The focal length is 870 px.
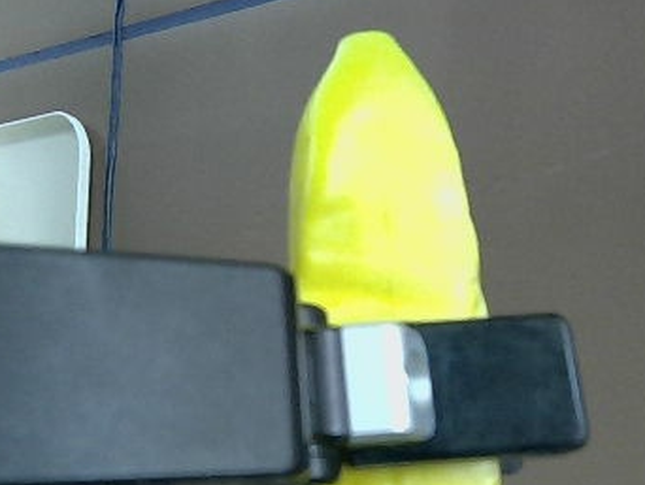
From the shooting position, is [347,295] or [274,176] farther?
[274,176]

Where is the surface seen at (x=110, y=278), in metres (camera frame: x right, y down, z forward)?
(-0.023, 0.004, 0.093)

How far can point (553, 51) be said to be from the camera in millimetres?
411

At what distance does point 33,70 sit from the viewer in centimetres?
67.9

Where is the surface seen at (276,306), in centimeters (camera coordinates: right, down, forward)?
(-0.5, 0.8, 10.2)

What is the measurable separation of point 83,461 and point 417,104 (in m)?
0.073

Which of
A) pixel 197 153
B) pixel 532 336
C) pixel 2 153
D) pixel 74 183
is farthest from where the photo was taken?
pixel 2 153

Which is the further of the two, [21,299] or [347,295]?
[347,295]

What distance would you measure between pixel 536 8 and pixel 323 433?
0.355m

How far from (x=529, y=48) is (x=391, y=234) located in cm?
32.1

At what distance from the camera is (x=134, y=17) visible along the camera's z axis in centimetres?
60.7

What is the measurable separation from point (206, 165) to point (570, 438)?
457 millimetres

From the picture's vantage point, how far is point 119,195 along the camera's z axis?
0.600 meters

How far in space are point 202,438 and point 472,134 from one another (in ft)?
1.182

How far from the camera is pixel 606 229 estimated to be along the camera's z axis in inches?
15.25

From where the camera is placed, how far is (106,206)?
23.93 inches

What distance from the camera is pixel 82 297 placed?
91 mm

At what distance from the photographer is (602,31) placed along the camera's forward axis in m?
0.397

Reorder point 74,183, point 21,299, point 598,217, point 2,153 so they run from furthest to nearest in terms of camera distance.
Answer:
point 2,153 → point 74,183 → point 598,217 → point 21,299

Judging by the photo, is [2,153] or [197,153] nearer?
[197,153]

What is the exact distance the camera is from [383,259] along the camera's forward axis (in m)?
0.124

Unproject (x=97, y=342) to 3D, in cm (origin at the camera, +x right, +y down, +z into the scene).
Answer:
(-2.3, 1.0, 9.0)

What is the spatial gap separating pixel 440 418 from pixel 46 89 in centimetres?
61.6
